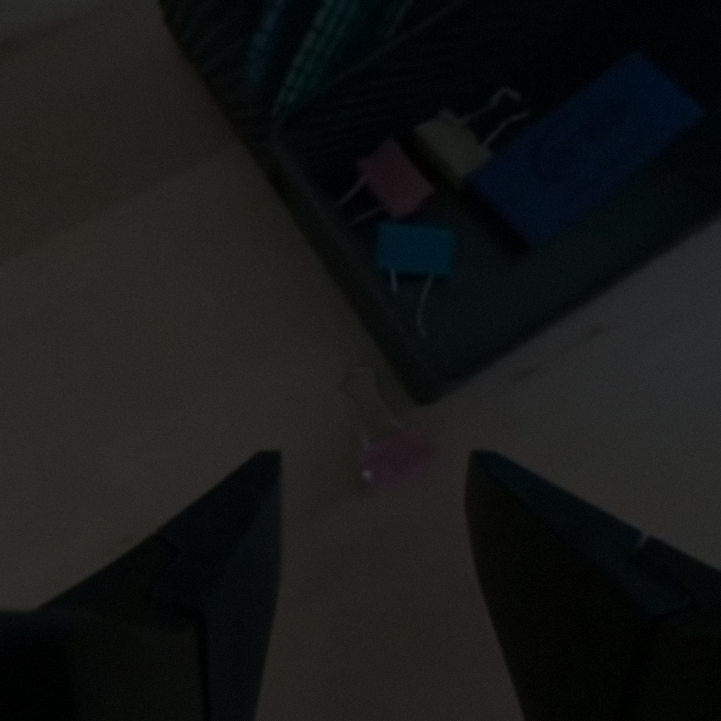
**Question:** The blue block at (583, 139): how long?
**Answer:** 1.9 in

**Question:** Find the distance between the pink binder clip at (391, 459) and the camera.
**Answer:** 5.5 in

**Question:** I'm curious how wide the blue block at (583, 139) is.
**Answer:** 0.9 in

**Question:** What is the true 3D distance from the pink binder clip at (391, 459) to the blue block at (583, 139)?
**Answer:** 3.1 in

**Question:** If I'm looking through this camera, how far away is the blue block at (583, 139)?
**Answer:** 5.4 in

